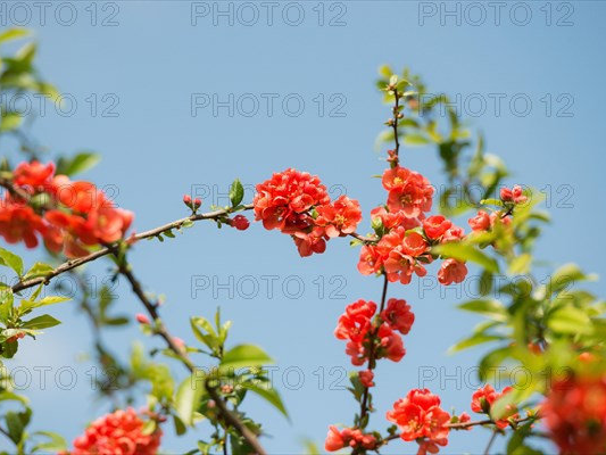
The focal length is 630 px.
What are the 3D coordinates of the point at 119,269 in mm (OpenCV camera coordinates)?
(-440, 100, 1505)

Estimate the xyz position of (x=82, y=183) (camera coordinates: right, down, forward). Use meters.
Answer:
(-0.55, -0.11, 1.56)

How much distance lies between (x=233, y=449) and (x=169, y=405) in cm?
28

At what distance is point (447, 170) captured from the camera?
199cm

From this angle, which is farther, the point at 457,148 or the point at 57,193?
the point at 457,148

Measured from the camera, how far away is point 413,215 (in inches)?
103

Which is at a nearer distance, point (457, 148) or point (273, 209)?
point (457, 148)

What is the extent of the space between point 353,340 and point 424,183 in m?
0.83

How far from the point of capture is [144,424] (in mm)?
1581

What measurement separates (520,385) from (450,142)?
79 cm

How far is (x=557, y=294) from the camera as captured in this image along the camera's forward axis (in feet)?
5.88

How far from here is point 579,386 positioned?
1139mm

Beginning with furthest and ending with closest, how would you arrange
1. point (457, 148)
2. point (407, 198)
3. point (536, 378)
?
1. point (407, 198)
2. point (457, 148)
3. point (536, 378)

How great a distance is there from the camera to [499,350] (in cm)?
137

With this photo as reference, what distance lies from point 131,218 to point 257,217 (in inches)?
47.2

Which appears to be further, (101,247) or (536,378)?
(101,247)

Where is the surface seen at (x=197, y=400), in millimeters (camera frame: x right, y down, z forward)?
(-257, 422, 1521)

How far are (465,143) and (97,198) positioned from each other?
3.79 ft

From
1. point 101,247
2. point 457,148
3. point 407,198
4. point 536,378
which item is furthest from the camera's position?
point 407,198

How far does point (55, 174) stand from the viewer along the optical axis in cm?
158

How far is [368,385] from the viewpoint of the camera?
2.03 metres

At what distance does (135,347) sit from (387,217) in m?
1.29

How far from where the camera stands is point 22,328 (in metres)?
2.46
